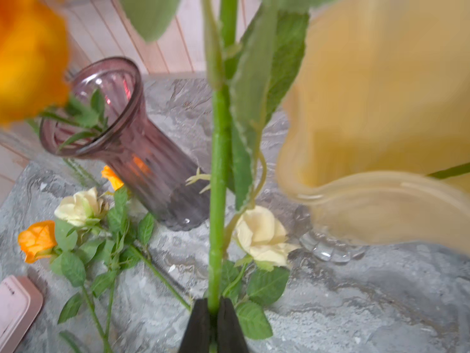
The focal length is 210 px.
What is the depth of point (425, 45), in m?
0.12
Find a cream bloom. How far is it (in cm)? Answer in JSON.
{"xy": [259, 229], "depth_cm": 25.7}
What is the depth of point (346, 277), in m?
0.26
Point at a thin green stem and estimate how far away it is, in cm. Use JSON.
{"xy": [111, 295], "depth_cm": 33.1}
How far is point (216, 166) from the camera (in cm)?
6.6
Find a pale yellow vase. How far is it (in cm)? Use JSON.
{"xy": [403, 60], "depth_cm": 13.0}
